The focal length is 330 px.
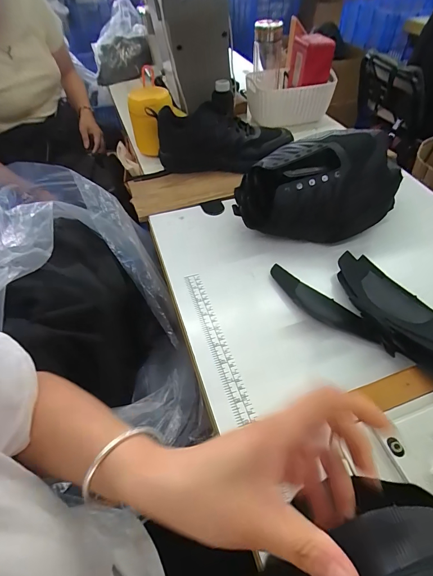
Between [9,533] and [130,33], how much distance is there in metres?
1.23

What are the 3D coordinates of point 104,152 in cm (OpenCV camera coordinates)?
(-34.1, -41.3, 101.0)

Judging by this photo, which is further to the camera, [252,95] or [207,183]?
[252,95]

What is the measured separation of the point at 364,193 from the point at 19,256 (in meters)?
0.47

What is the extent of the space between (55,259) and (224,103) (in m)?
0.43

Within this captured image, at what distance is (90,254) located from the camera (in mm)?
509

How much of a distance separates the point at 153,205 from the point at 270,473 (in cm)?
50.8

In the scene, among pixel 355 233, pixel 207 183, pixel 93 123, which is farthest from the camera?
pixel 93 123

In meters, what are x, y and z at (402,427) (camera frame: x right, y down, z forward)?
(0.188, 0.141, 0.335)

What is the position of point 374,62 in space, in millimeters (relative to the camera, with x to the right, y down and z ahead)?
(583, -831, 1222)

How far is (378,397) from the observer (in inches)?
14.28

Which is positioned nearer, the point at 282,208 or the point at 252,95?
the point at 282,208

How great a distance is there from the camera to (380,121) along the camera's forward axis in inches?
56.26

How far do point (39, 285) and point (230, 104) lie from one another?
48.7cm

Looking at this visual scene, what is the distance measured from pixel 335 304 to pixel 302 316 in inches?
2.07

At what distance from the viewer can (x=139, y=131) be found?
2.542ft

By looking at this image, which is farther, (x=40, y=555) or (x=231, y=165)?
(x=231, y=165)

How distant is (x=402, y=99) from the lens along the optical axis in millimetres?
1178

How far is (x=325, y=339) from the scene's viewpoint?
1.374 ft

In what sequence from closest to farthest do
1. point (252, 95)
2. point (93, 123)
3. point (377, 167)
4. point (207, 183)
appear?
point (377, 167)
point (207, 183)
point (252, 95)
point (93, 123)

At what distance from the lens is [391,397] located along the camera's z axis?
14.20 inches

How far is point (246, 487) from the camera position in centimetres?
18.0

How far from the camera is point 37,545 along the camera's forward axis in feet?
0.67
